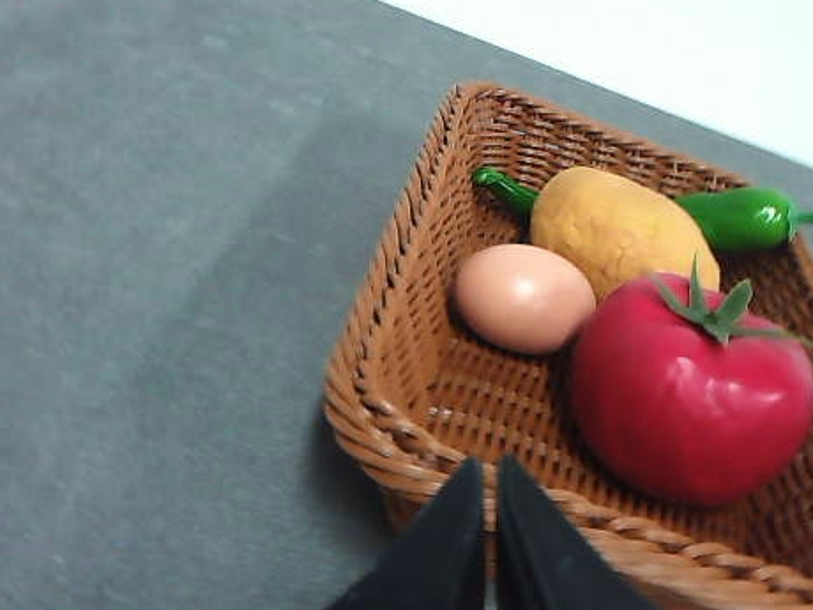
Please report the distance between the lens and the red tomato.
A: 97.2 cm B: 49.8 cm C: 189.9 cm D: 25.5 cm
D
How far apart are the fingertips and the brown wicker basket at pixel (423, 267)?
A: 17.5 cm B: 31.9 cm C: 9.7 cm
A
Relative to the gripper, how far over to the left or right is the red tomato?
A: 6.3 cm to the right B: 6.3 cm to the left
A
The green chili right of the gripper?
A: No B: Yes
B
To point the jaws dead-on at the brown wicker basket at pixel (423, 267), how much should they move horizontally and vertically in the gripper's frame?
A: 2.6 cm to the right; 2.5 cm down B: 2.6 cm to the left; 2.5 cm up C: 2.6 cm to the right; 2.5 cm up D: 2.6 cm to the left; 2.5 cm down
D
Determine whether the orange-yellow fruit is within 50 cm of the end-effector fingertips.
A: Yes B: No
A
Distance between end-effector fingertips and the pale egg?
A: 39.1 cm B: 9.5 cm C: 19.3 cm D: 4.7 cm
C
